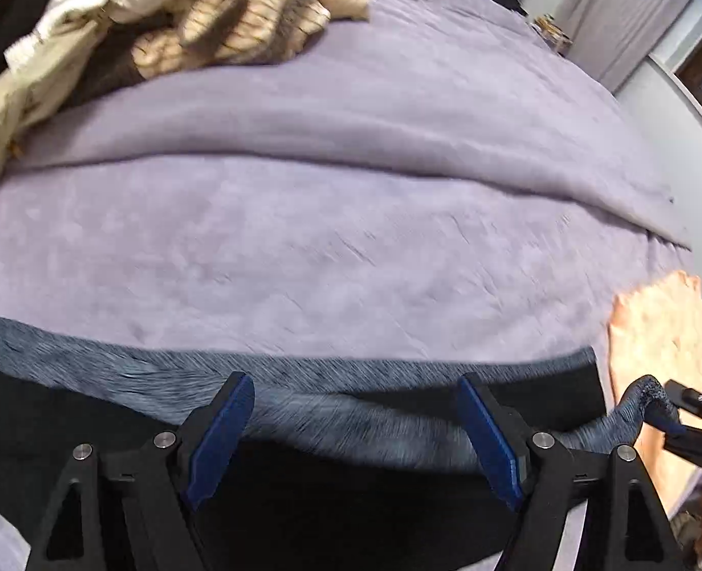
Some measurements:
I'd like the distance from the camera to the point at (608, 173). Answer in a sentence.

I'd estimate 38.7 cm.

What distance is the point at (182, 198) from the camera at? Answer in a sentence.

That's 24.1 cm.

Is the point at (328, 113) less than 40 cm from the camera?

Yes.

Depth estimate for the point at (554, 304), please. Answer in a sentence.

I'd estimate 28.5 cm.

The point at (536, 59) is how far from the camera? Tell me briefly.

Maybe 58.0 cm.

